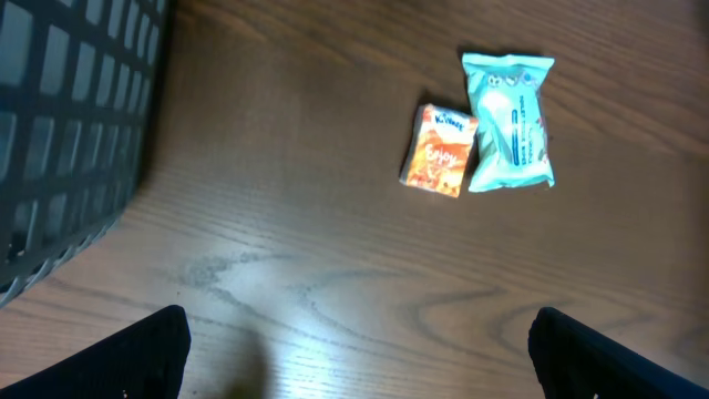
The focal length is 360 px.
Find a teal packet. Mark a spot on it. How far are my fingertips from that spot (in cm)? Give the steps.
Where the fingertips would meet: pixel (353, 327), depth ≈ 9.5 cm
Teal packet: pixel (505, 78), depth ≈ 31.0 cm
Forward = object depth − fingertip depth = 31.0 − 9.5 = 21.5 cm
Right of the fingertips ≈ 12.9 cm
Down from the fingertips ≈ -14.0 cm
Distance = √(forward² + right² + down²) = √(21.5² + 12.9² + (-14.0)²) = 28.7 cm
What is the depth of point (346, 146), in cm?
33.0
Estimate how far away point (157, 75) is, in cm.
29.8
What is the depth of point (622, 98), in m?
0.37
